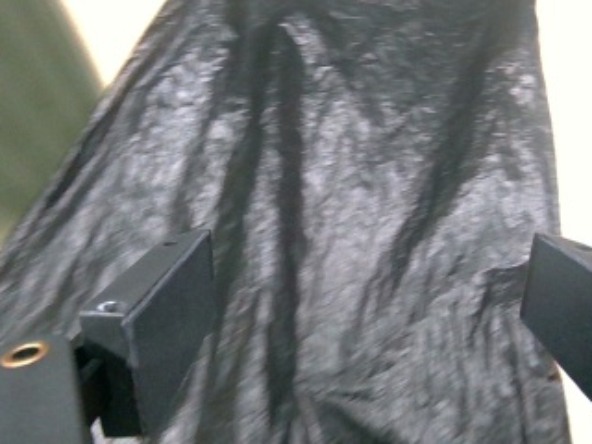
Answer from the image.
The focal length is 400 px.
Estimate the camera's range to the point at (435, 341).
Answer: ~14.1 centimetres.
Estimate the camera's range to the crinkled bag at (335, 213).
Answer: ~17.2 centimetres.
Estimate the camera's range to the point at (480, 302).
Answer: ~14.6 centimetres.
